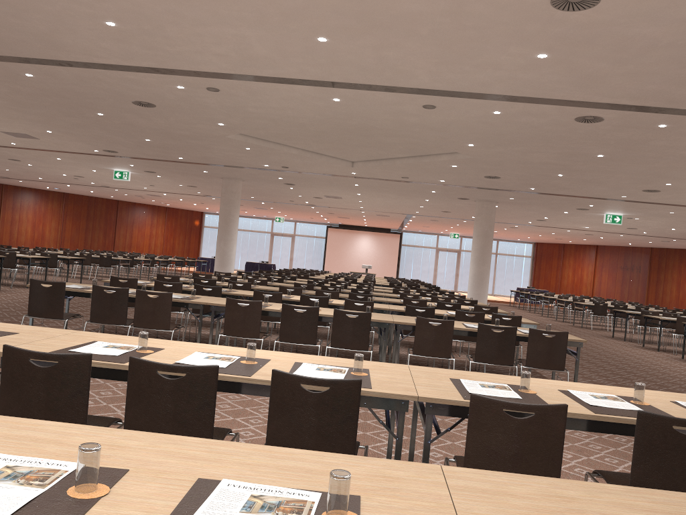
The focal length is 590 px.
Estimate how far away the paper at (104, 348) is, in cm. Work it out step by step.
Edge pixels: (69, 351), (138, 347)
Real size ≈ 41.0 cm
Apparent size = √((138 - 69)² + (351 - 347)²) = 69 px
Depth = focal length × real size / apparent size = 590 × 41.0 / 69 = 350.6 cm
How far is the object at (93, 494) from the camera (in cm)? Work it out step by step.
Edge pixels: (67, 494), (110, 489)
Real size ≈ 11.1 cm
Apparent size = √((110 - 67)² + (494 - 489)²) = 43 px
Depth = focal length × real size / apparent size = 590 × 11.1 / 43 = 152.3 cm
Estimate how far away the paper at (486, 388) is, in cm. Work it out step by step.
Edge pixels: (460, 379), (521, 398)
Real size ≈ 36.7 cm
Apparent size = √((521 - 460)² + (398 - 379)²) = 64 px
Depth = focal length × real size / apparent size = 590 × 36.7 / 64 = 338.3 cm
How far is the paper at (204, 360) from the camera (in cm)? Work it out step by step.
Edge pixels: (176, 363), (239, 357)
Real size ≈ 37.1 cm
Apparent size = √((239 - 176)² + (363 - 357)²) = 63 px
Depth = focal length × real size / apparent size = 590 × 37.1 / 63 = 347.4 cm
